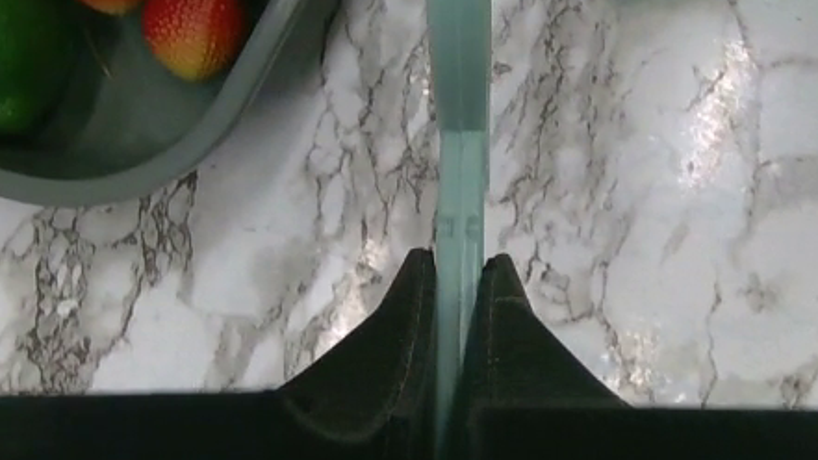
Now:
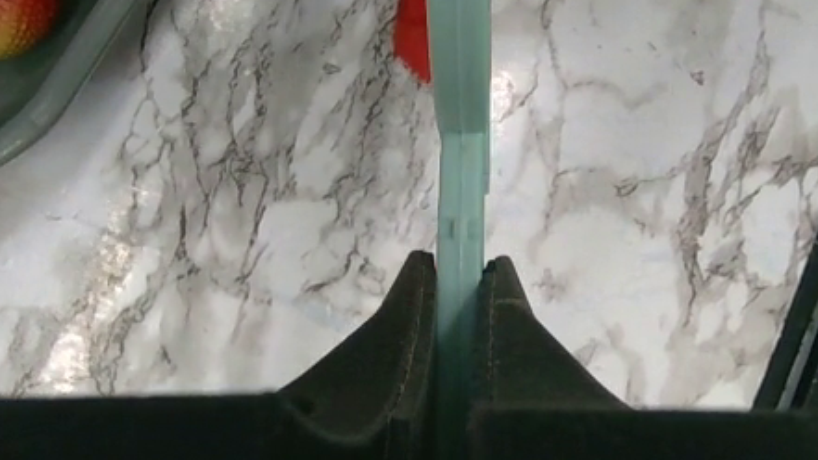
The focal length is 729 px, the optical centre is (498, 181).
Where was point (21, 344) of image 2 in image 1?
[225, 349]
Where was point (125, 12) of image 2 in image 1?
[290, 15]
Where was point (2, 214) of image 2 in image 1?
[207, 226]
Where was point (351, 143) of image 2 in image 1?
[526, 144]
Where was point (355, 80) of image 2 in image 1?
[526, 78]
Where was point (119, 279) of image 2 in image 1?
[308, 287]
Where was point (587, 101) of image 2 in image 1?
[787, 81]
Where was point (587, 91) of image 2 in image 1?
[787, 71]
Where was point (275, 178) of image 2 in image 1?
hidden
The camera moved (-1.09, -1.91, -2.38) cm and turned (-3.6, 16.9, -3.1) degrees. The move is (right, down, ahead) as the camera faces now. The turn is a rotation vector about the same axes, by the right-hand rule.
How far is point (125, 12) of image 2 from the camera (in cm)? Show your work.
In image 1: (290, 15)
Lens distortion: small
With the camera's turn undone = (290, 15) rotated by (3.6, -16.9, 3.1) degrees = (34, -81)
Parallax in y = -81 − 12 = -93 px
Pixels from centre = -81 − 181 = -262 px
Depth = (focal length × move down − pixels from centre × move ahead) / parallax = (729 × (-1.91) − (-262) × (-2.38)) / (-93) = (-1392.39 − 623.56) / (-93) = -2015.95 / (-93) = 21.7 cm
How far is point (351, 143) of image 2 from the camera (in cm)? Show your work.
In image 1: (526, 144)
Lens distortion: small
With the camera's turn undone = (526, 144) rotated by (3.6, -16.9, 3.1) degrees = (310, 91)
Parallax in y = 91 − 143 = -52 px
Pixels from centre = 91 − 181 = -90 px
Depth = (focal length × move down − pixels from centre × move ahead) / parallax = (729 × (-1.91) − (-90) × (-2.38)) / (-52) = (-1392.39 − 214.2) / (-52) = -1606.59 / (-52) = 30.9 cm
